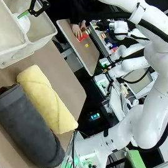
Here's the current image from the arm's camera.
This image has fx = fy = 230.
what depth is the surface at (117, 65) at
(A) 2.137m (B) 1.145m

A

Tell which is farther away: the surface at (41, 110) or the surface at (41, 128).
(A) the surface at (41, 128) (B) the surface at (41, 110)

B

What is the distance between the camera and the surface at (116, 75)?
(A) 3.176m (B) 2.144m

B

